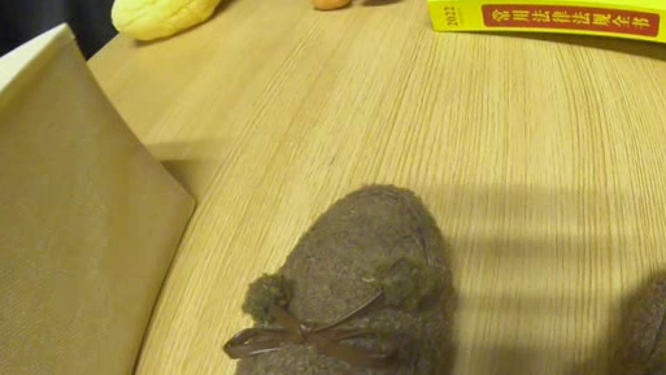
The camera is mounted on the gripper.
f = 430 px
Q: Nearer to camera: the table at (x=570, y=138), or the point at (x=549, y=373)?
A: the point at (x=549, y=373)
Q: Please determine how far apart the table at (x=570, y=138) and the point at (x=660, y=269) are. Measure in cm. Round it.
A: roughly 12 centimetres
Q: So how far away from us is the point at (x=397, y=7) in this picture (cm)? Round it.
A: roughly 44 centimetres
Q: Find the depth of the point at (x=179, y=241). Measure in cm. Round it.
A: roughly 29 centimetres
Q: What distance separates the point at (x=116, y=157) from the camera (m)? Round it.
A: roughly 0.23 metres
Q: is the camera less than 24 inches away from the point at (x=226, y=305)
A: yes
